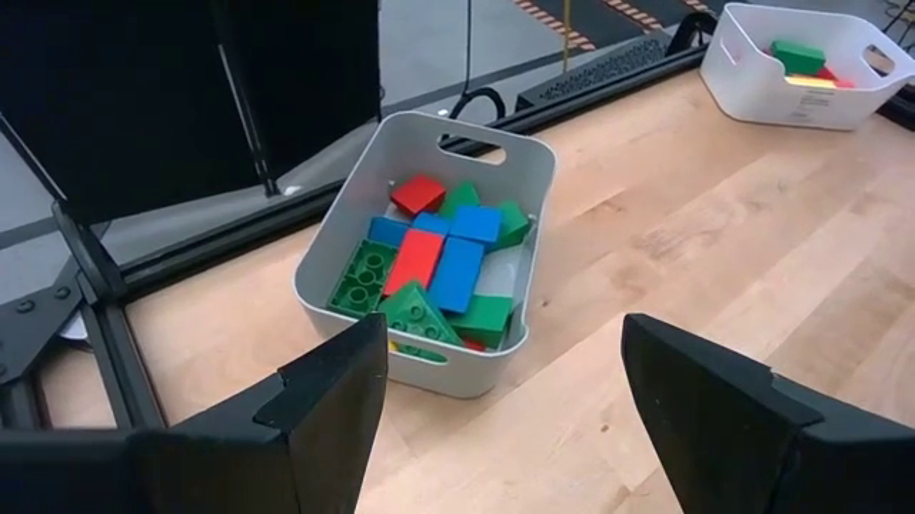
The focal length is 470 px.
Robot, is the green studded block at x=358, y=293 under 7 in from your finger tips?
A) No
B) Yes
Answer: A
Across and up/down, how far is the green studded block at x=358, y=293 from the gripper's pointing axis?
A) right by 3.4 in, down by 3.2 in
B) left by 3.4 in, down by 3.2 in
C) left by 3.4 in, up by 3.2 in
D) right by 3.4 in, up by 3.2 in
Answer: B
